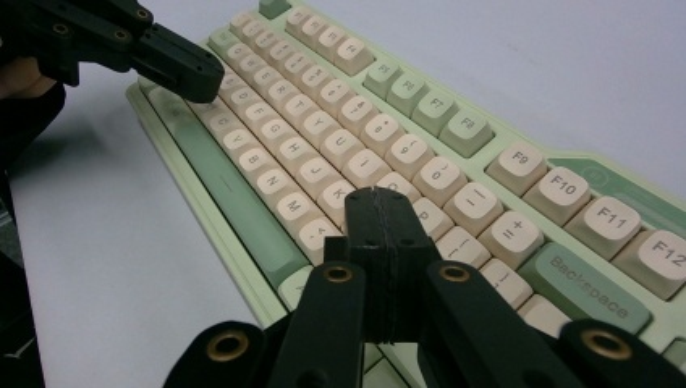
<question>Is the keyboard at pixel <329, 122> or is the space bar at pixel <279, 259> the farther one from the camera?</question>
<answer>The keyboard.</answer>
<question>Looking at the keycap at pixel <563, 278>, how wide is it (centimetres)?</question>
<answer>1.9 cm.</answer>
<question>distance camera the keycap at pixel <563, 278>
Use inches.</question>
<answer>4.7 in.</answer>
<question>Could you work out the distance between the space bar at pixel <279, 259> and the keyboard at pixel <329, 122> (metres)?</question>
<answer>0.080 m.</answer>
